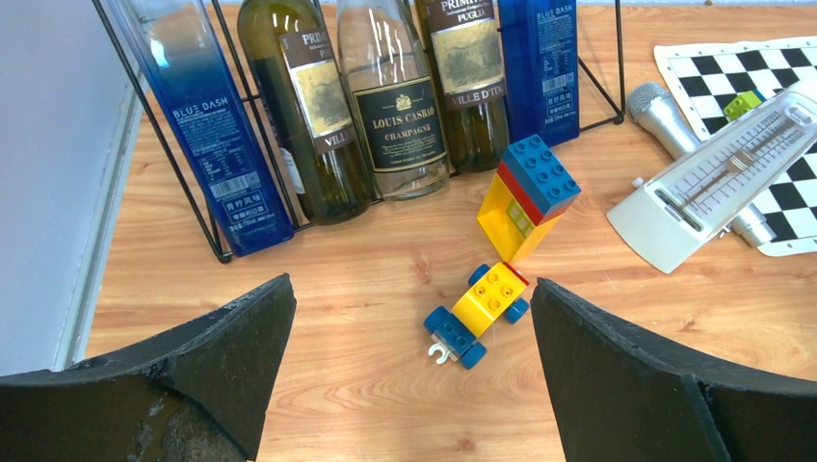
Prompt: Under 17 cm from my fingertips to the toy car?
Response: no

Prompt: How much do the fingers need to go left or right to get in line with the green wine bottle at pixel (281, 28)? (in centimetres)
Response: 11.1 cm to the left

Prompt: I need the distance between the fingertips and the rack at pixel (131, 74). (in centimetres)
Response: about 34.2 cm

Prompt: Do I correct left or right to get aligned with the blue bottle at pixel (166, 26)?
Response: left

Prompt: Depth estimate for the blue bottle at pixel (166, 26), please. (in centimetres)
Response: about 31.0 cm

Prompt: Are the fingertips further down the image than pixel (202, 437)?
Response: no

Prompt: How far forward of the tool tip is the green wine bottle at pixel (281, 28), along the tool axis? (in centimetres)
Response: about 26.7 cm

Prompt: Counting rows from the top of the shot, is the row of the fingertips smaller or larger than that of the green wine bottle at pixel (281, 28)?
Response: larger

